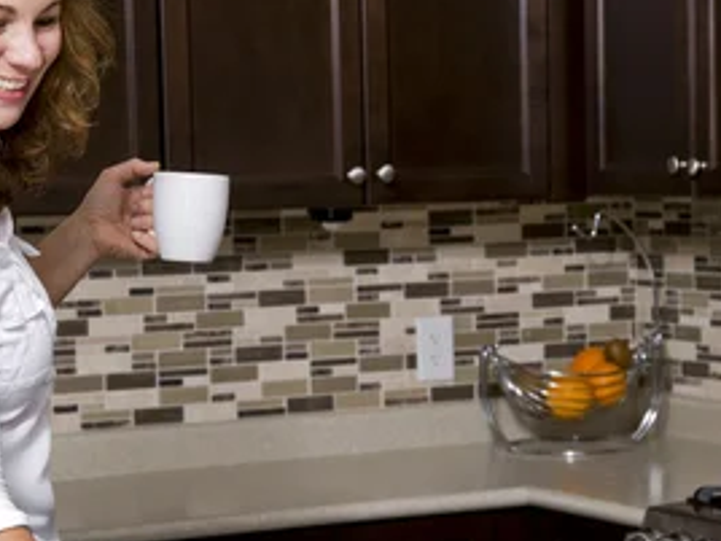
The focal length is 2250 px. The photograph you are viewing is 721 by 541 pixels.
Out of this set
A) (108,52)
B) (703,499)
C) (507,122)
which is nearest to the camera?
(108,52)

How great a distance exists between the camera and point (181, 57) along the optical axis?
3762 millimetres

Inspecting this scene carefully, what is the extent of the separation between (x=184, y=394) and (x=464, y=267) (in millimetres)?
649

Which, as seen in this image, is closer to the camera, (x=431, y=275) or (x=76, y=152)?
(x=76, y=152)

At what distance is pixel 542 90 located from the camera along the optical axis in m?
4.12

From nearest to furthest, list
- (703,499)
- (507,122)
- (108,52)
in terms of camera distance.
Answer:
(108,52) → (703,499) → (507,122)

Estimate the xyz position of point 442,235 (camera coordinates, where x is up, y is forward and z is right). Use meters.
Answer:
(0.07, 4.44, 0.16)

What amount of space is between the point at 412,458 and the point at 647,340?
0.52m

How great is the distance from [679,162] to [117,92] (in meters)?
0.97

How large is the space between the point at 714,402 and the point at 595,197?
0.48 meters

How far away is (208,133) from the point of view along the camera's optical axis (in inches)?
149

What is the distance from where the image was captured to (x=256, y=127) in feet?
12.6

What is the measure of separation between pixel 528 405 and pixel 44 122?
7.15 feet

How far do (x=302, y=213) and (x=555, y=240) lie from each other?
586mm

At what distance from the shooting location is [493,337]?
4506mm

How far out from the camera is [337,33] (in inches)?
154

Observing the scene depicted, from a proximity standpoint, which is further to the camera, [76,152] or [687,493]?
[687,493]

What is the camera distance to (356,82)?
12.9 ft

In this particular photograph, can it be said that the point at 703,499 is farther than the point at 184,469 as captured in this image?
No

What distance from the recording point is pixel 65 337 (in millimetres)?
4083

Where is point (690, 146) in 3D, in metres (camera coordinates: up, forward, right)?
(0.21, 3.86, 0.56)

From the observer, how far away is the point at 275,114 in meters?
3.85

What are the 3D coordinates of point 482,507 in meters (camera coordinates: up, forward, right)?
(-0.40, 3.80, 0.21)
